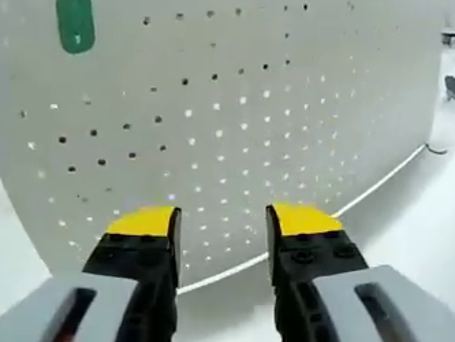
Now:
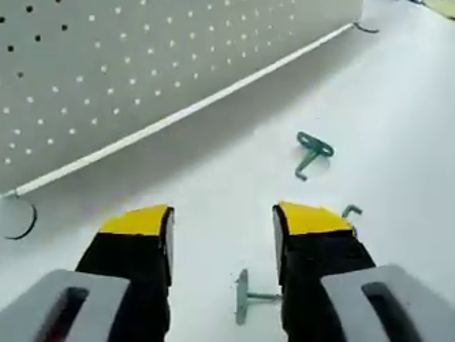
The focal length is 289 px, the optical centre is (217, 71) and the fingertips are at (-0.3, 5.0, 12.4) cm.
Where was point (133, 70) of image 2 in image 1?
[202, 198]
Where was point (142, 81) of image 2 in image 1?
[211, 209]
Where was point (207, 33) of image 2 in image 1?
[281, 161]
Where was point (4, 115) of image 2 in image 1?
[86, 222]
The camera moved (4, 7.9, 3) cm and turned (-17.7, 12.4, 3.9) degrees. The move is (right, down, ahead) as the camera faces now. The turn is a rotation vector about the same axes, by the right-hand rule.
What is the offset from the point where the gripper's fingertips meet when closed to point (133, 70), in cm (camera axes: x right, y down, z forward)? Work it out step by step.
In image 1: (202, 198)
Lens distortion: too large to triangulate
Estimated depth ≈ 28.2 cm
Right of the camera ≈ -8.5 cm
Down from the camera ≈ -0.1 cm
Offset = (right, down, depth) - fingertips = (-8.5, -0.1, 28.2) - (-0.3, 5.0, 12.4) = (-8.2, -5.1, 15.8) cm
Between the fingers? no
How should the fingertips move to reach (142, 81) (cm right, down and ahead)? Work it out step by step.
In image 1: (211, 209)
Lens distortion: too large to triangulate
Estimated depth ≈ 29.4 cm
Right of the camera ≈ -7.8 cm
Down from the camera ≈ 1.1 cm
Offset = (right, down, depth) - fingertips = (-7.8, 1.1, 29.4) - (-0.3, 5.0, 12.4) = (-7.5, -3.9, 17.0) cm
Between the fingers? no
